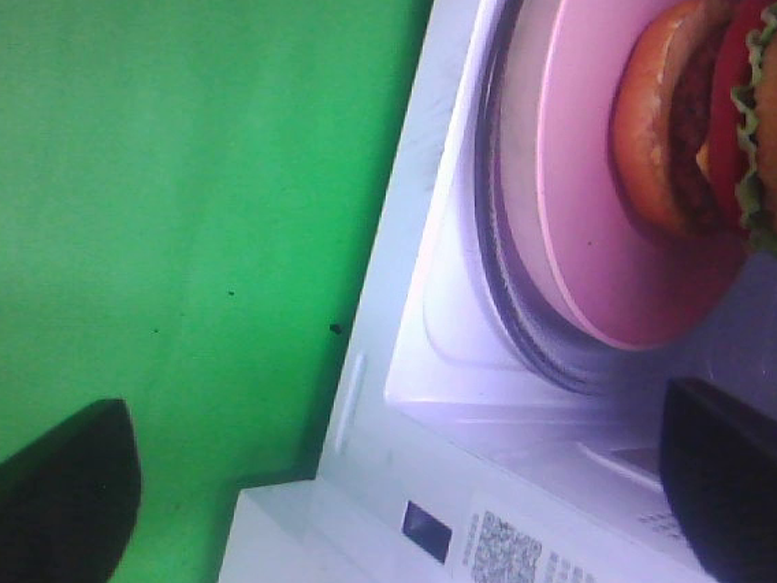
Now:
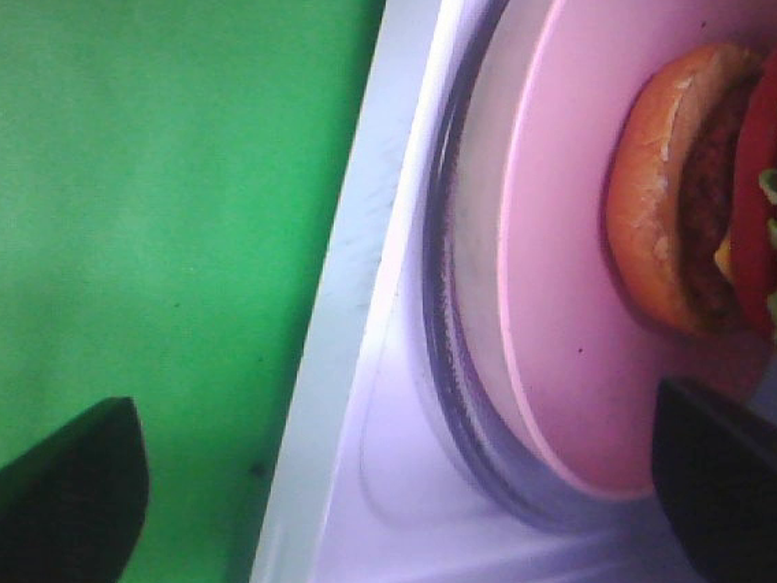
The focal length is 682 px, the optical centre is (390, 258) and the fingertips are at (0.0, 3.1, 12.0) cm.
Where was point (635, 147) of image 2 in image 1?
[637, 74]
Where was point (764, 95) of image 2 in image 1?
[735, 30]
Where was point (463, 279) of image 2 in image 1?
[508, 159]
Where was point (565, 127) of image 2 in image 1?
[583, 58]
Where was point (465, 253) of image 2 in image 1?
[511, 137]
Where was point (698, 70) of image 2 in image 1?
[687, 14]
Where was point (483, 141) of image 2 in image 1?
[526, 53]
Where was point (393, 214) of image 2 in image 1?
[453, 118]
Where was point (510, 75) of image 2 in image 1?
[547, 4]
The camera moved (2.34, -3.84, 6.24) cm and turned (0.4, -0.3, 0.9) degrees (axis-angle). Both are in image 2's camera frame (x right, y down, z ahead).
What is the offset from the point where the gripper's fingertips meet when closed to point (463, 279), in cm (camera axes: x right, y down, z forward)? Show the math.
In image 1: (508, 159)
Lens distortion: small
With the camera's turn undone = (508, 159) rotated by (-0.4, 0.3, -0.9) degrees = (510, 162)
Parallax in y = 162 - 279 = -117 px
Pixels from centre = 162 - 258 = -96 px
Depth = (focal length * move down - pixels from centre * move ahead) / parallax = (682 * (-3.84) - (-96) * 6.24) / (-117) = (-2618.88 - (-599.04)) / (-117) = -2019.84 / (-117) = 17.3 cm
Right of the camera = (x - centre x) * depth / focal length = (463 - 390) * 17.3 / 682 = 1.9 cm
Down from the camera = (y - centre y) * depth / focal length = (279 - 258) * 17.3 / 682 = 0.5 cm
Offset = (right, down, depth) - fingertips = (1.9, 0.5, 17.3) - (0.0, 3.1, 12.0) = (1.9, -2.6, 5.3) cm
Would the fingertips close on that exact spot? no
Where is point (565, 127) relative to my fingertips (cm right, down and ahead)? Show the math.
In image 1: (583, 58)
Lens distortion: small
With the camera's turn undone = (583, 58) rotated by (-0.4, 0.3, -0.9) degrees = (583, 60)
Parallax in y = 60 - 127 = -67 px
Pixels from centre = 60 - 258 = -198 px
Depth = (focal length * move down - pixels from centre * move ahead) / parallax = (682 * (-3.84) - (-198) * 6.24) / (-67) = (-2618.88 - (-1235.52)) / (-67) = -1383.36 / (-67) = 20.6 cm
Right of the camera = (x - centre x) * depth / focal length = (565 - 390) * 20.6 / 682 = 5.3 cm
Down from the camera = (y - centre y) * depth / focal length = (127 - 258) * 20.6 / 682 = -4.0 cm
Offset = (right, down, depth) - fingertips = (5.3, -4.0, 20.6) - (0.0, 3.1, 12.0) = (5.3, -7.1, 8.6) cm
Would the fingertips close on that exact spot? no
